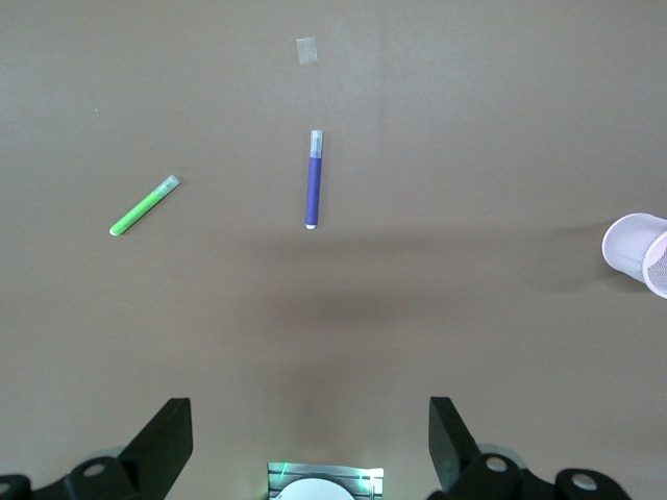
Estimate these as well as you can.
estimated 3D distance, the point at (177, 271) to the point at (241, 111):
25.3 cm.
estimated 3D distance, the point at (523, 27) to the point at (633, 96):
15.8 cm.
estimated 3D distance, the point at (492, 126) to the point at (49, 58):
59.9 cm.
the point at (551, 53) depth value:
48.3 cm.
